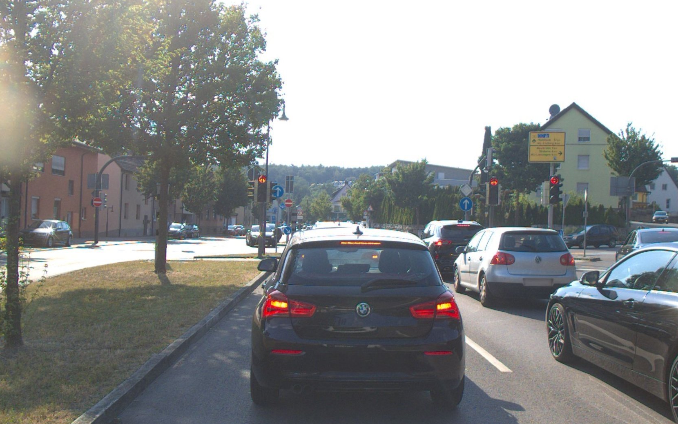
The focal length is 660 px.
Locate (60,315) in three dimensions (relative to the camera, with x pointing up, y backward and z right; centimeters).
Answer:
(-141, -935, -398)

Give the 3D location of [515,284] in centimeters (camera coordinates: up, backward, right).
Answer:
(-124, -1196, 319)

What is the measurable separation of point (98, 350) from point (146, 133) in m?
11.1

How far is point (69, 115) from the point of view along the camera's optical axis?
6740 mm

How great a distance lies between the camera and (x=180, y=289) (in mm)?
13512

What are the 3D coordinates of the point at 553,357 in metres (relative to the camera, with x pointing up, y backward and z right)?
(-1.61, -7.67, 2.49)

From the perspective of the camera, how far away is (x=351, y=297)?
16.0 feet

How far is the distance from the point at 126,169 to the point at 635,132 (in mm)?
46264

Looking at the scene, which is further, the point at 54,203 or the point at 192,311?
the point at 54,203

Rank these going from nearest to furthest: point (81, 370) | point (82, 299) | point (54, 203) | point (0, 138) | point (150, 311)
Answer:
1. point (81, 370)
2. point (0, 138)
3. point (150, 311)
4. point (82, 299)
5. point (54, 203)

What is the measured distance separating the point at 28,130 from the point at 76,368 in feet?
8.37

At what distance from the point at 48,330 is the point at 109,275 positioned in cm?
921

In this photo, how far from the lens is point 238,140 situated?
635 inches

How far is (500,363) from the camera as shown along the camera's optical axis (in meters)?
7.27

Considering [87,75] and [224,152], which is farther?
[224,152]

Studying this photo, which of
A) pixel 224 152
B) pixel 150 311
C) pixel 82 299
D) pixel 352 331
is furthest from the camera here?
pixel 224 152

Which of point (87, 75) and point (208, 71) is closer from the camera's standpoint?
point (87, 75)

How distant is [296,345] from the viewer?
190 inches

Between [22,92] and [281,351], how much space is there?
4.09 meters

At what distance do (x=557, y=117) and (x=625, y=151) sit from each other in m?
12.8

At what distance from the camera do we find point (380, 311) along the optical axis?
16.0 feet

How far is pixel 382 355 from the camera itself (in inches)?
193

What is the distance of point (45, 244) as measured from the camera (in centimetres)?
3574
